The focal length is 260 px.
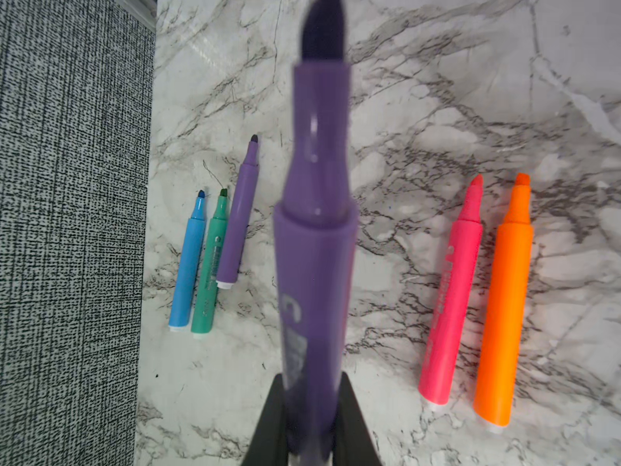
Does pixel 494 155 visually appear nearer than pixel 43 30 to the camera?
Yes

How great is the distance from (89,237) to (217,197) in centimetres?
18.7

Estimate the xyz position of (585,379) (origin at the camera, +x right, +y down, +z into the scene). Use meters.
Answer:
(0.133, 0.066, 0.126)

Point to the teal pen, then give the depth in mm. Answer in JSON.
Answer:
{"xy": [210, 266], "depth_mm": 223}

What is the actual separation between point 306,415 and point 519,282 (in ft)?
0.410

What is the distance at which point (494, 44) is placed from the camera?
158mm

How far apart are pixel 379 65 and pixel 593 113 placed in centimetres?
12.1

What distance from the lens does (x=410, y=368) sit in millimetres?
159

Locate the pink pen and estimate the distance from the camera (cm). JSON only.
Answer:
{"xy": [450, 306], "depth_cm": 14.3}

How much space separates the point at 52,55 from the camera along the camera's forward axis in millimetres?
290

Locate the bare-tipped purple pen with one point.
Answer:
(315, 250)

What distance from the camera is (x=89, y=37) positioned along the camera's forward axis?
1.042 feet

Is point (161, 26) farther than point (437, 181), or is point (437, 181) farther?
point (161, 26)

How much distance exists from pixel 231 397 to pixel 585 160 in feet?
0.900

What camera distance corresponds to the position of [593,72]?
0.450ft

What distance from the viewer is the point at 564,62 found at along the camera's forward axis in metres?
0.143

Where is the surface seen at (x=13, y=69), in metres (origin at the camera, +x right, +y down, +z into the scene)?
(-0.303, -0.156, 0.265)

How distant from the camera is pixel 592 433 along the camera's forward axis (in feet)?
0.404

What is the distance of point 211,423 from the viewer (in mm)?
220

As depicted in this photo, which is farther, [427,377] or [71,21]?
[71,21]
